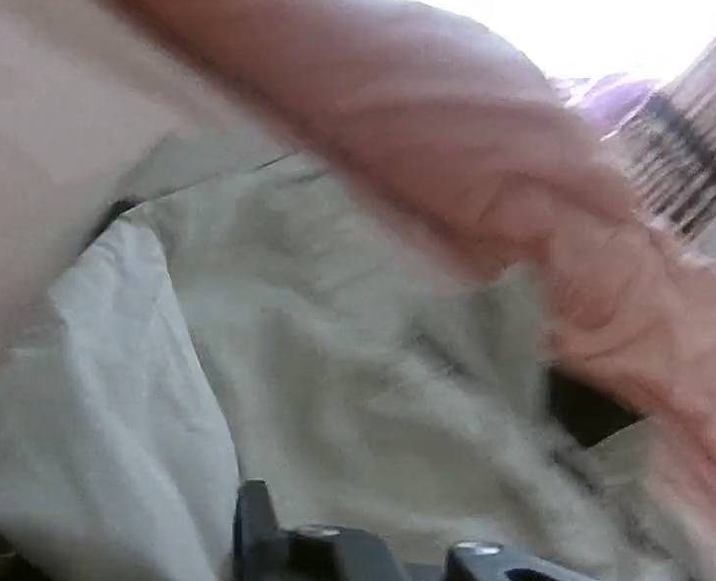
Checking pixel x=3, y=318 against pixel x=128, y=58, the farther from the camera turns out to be pixel x=128, y=58.
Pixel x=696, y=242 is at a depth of 96.2 inches.
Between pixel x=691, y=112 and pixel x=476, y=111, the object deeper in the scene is pixel x=691, y=112.
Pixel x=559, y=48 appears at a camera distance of 118.1 inches.
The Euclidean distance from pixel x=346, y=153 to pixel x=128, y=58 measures 8.9 inches.
